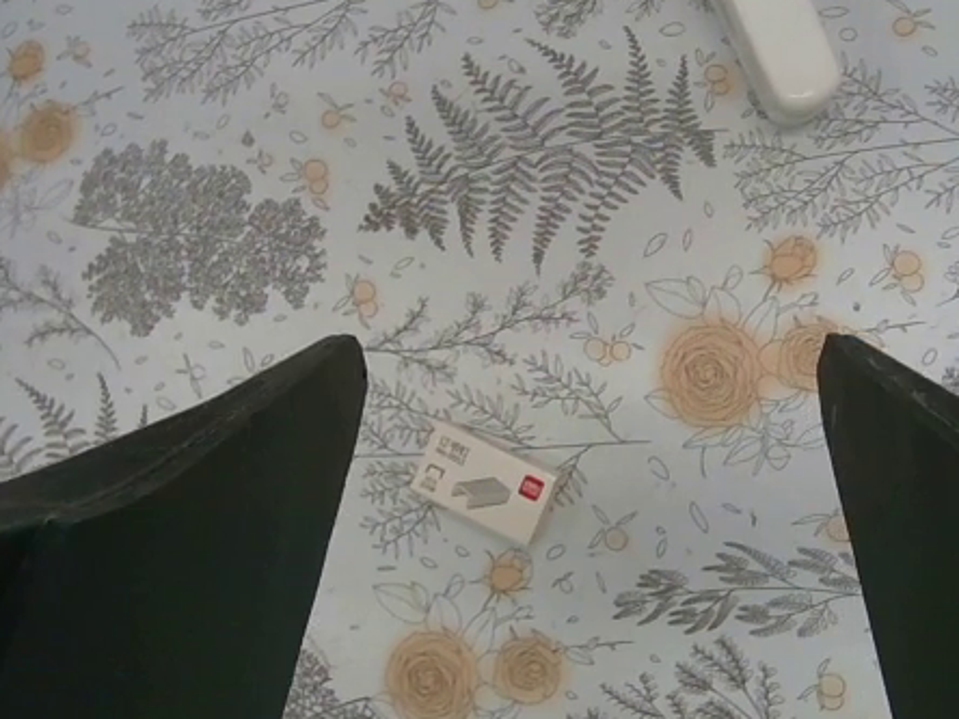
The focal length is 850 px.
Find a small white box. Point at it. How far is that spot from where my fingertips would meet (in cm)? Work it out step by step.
Where the fingertips would meet: at (589, 358), depth ≈ 14.9 cm
Small white box: at (474, 478), depth ≈ 33.9 cm
Forward = object depth − fingertip depth = 33.9 − 14.9 = 19.0 cm
Right of the fingertips ≈ -4.8 cm
Down from the fingertips ≈ 7.2 cm
Straight-line distance = √(forward² + right² + down²) = √(19.0² + (-4.8)² + 7.2²) = 20.9 cm
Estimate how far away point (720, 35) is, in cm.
35.7
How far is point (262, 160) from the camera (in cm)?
38.4
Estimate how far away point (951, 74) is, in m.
0.340
